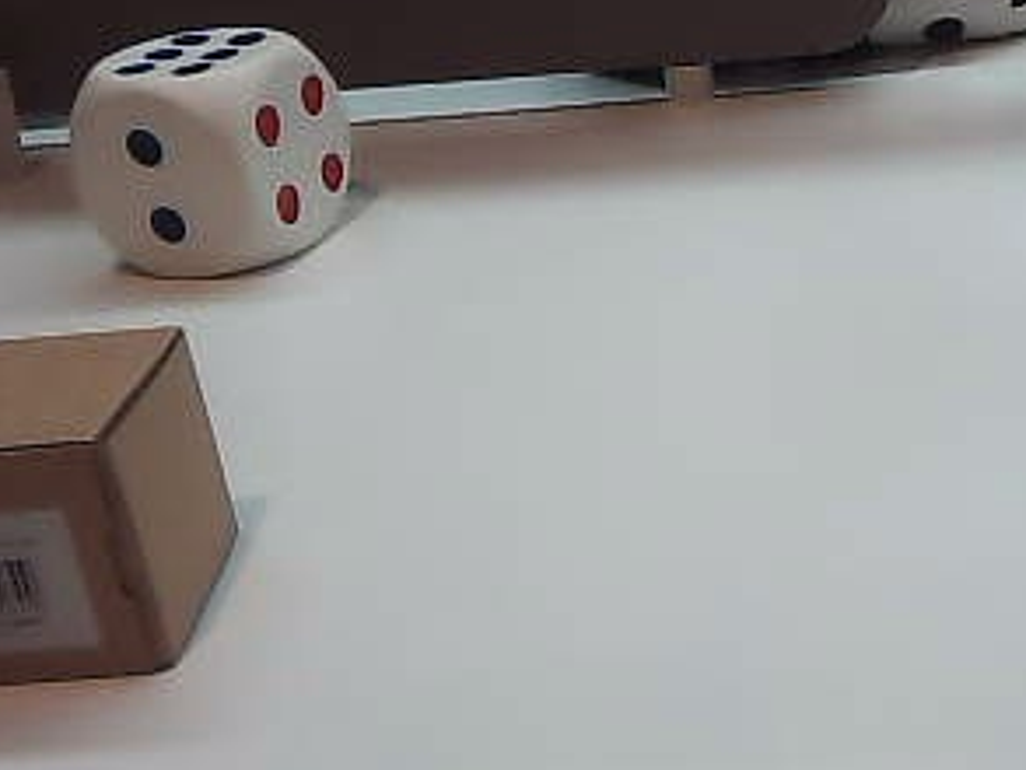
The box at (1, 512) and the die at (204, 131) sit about 25.0cm from each other.
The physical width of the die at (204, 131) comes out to 10.6cm.
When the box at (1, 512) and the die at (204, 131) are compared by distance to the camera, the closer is the box.
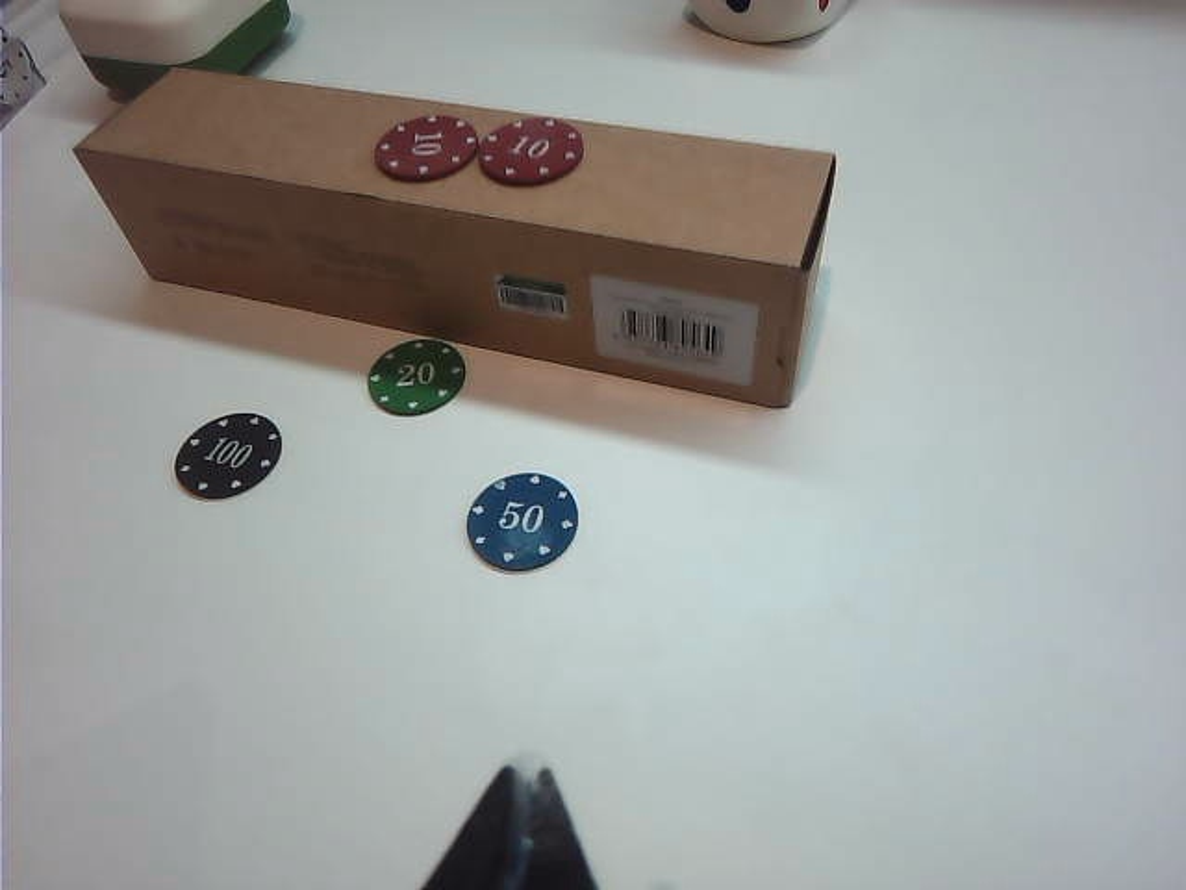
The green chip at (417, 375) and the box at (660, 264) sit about 11.3cm from each other.
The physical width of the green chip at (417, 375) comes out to 3.8cm.
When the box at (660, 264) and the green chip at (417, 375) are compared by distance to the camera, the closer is the box.
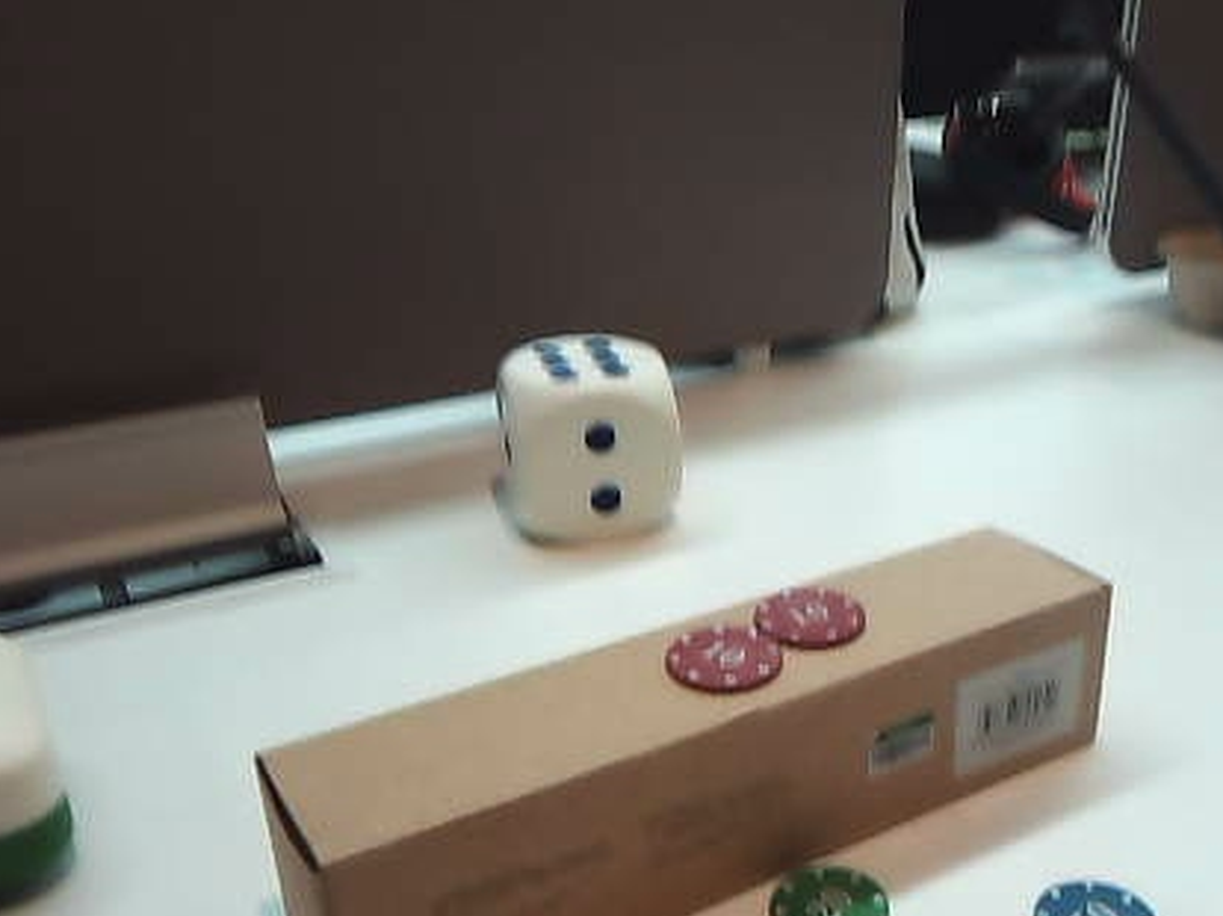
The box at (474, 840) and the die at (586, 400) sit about 30.4cm from each other.
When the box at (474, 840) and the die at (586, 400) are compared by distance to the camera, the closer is the box.
